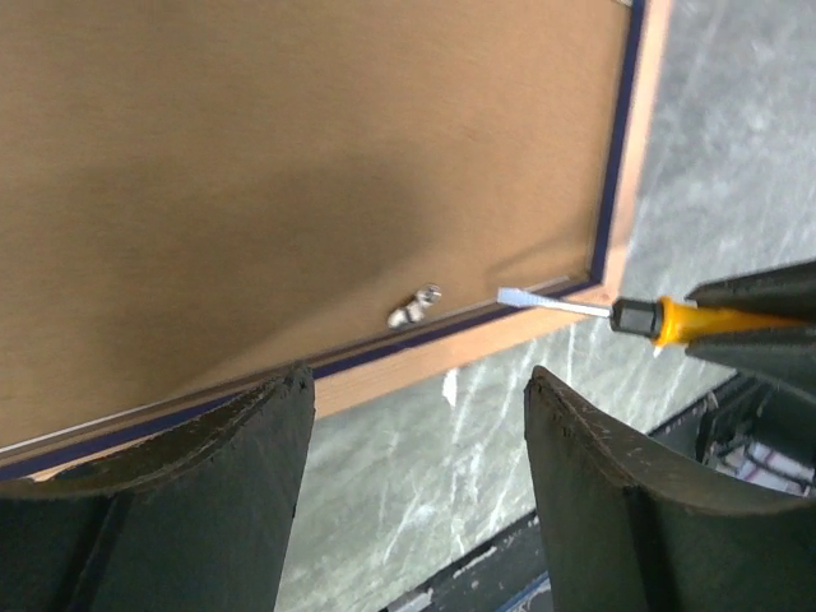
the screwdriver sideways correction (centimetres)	right: 8.8
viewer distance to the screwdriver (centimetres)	19.6
